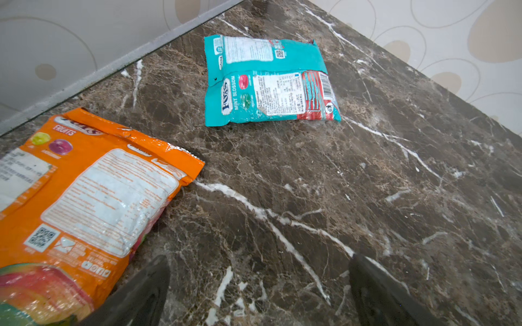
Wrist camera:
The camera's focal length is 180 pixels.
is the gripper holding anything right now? no, nothing
Determine the physical width of the teal packet at (268, 85). (in centimetres) 15.0 centimetres
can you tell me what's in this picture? an orange packet and a teal packet are lying on a dark marbled surface with white veins, with the tips of a black gripper at the bottom edge.
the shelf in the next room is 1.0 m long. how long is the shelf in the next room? the shelf is 1.0 m long.
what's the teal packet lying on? a dark marbled surface
If I'm looking through this camera, how far away is the orange snack packet at (85, 197)? (in centimetres) 12.4 centimetres
